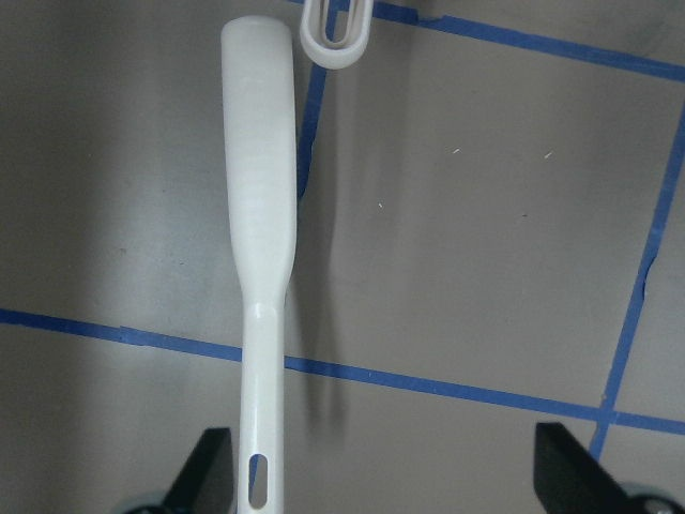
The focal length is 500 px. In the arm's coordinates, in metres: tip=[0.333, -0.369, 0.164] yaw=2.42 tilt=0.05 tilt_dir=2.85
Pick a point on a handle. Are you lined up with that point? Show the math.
Handle: at (255, 42)
Spot straight below the gripper: (353, 321)
Error right in the image ≈ -0.050 m
Error up in the image ≈ 0.163 m
Image right, in the arm's axes = (cos(yaw), sin(yaw)) = (cos(2.42), sin(2.42)) = (-0.751, 0.661)
Image up, in the arm's axes = (-sin(yaw), cos(yaw)) = (-0.661, -0.751)
Move = error right × image right + error up × image up = -0.050 × (-0.751, 0.661) + 0.163 × (-0.661, -0.751) = (-0.070, -0.155) m
New position = tip + move = (0.333, -0.369) + (-0.070, -0.155) = (0.263, -0.524) m
Distance to move = √((-0.070)² + (-0.155)²) = 0.170 m
Lined up (within 0.02 m)? 0.170 ≥ 0.02, so no
